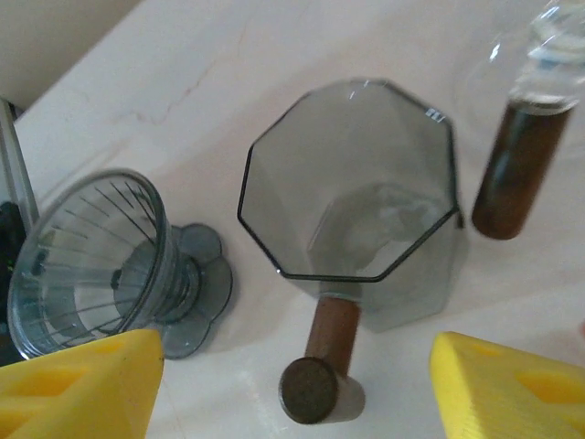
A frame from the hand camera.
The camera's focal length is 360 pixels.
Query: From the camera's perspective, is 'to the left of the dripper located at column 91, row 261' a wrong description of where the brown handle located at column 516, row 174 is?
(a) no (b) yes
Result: (b) yes
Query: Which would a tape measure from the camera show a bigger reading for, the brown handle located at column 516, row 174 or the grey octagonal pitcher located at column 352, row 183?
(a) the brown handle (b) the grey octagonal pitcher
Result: (b) the grey octagonal pitcher
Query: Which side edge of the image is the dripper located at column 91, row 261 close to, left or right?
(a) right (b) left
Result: (b) left
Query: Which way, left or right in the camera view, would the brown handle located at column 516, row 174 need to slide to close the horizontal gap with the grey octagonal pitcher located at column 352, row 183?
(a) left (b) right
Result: (a) left
